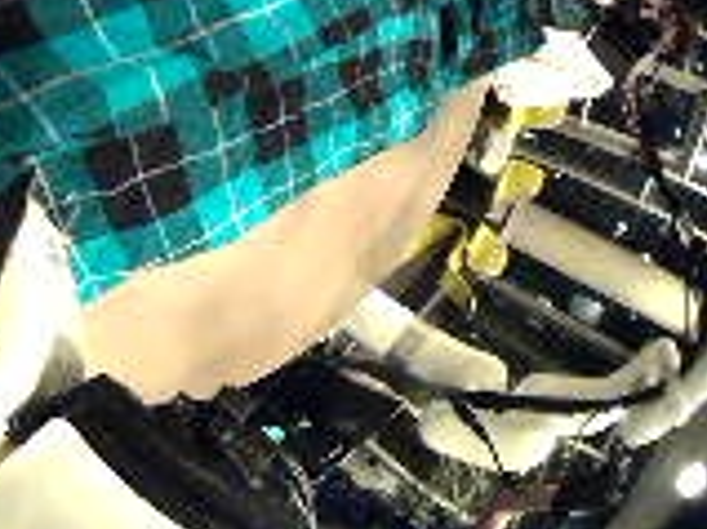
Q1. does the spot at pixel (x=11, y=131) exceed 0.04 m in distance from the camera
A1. Yes.

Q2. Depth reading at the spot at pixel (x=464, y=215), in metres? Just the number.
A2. 3.251

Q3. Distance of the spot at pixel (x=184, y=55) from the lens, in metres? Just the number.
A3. 0.098

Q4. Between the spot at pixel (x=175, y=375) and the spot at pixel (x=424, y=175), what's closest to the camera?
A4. spot at pixel (x=175, y=375)

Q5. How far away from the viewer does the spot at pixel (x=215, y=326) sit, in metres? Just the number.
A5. 0.287

